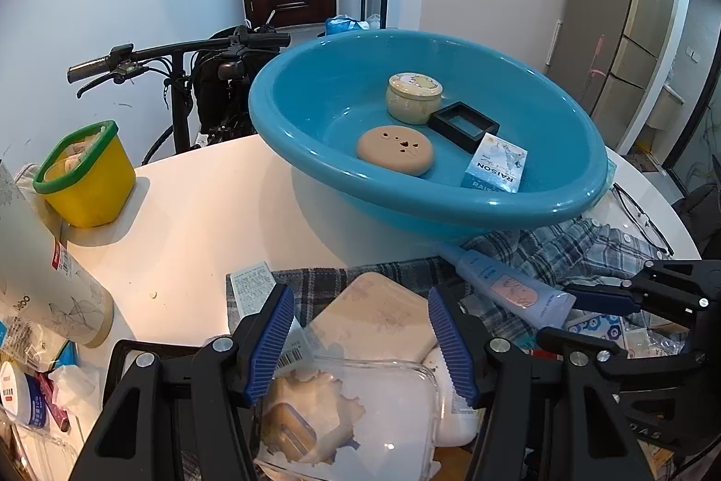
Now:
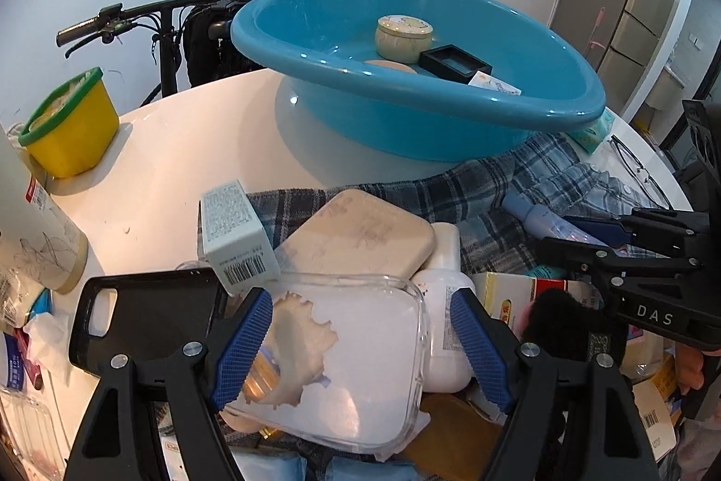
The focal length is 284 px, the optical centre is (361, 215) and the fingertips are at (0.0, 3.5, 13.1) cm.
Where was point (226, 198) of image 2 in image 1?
[257, 285]
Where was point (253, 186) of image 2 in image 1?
[277, 261]
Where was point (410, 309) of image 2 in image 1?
[424, 385]
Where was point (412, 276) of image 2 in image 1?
[426, 356]
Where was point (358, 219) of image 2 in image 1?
[379, 305]
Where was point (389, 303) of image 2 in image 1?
[407, 382]
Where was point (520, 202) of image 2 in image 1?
[523, 277]
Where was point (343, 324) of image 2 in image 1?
[369, 400]
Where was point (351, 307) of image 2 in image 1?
[375, 385]
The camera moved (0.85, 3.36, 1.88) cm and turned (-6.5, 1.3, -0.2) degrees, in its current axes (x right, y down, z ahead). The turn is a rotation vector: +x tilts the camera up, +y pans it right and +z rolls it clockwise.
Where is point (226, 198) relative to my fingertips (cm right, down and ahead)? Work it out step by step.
Same point in image 1: (257, 285)
Lens distortion: too large to triangulate
Depth ≈ 14.5 cm
Right of the camera ≈ -7.5 cm
Down from the camera ≈ -1.0 cm
From the fingertips = (right, down, depth) − fingertips = (-7.5, -1.0, 14.5) − (0.0, 3.5, 13.1) = (-7.5, -4.5, 1.4) cm
Is that point where the fingertips would close? no
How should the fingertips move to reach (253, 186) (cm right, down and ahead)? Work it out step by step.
Same point in image 1: (277, 261)
Lens distortion: too large to triangulate
Depth ≈ 19.9 cm
Right of the camera ≈ -8.0 cm
Down from the camera ≈ -2.2 cm
From the fingertips = (right, down, depth) − fingertips = (-8.0, -2.2, 19.9) − (0.0, 3.5, 13.1) = (-8.0, -5.7, 6.8) cm
Is that point where the fingertips would close? no
